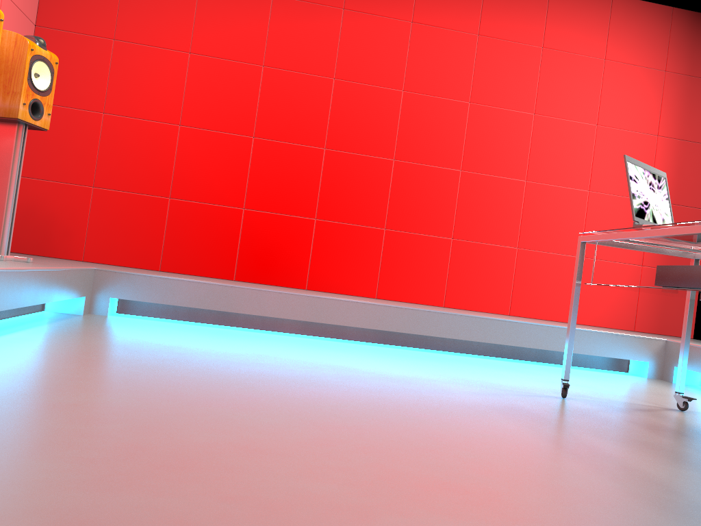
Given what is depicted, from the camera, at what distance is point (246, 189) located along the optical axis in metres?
4.19

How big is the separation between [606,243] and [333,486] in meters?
1.88

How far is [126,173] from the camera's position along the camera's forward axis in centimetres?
407

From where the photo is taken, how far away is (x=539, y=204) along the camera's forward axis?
4.49 m

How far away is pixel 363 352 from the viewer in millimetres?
3166

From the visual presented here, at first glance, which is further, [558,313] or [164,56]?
[558,313]

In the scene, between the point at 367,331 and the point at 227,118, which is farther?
the point at 227,118

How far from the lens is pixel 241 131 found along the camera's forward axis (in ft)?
13.7

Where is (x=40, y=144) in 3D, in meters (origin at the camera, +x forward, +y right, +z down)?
(4.00, -2.04, -0.78)

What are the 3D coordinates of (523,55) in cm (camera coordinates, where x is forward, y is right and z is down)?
(447, 127, -153)

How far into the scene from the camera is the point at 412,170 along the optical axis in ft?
14.3

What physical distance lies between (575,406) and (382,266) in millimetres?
2149

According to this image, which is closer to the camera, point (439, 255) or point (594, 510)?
point (594, 510)

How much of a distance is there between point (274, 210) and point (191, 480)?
3266 millimetres

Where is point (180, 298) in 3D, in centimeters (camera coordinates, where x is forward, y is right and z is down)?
(334, -94, 20)

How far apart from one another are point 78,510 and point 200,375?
111cm

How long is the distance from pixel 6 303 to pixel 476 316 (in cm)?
243

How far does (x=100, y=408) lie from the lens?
142cm

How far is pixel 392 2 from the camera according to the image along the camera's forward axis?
434 cm

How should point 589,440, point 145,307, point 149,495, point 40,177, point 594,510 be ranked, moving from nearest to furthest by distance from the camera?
point 149,495, point 594,510, point 589,440, point 145,307, point 40,177

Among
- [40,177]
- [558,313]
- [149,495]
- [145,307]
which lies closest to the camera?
[149,495]

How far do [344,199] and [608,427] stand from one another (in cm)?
264

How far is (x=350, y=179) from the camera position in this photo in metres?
4.29
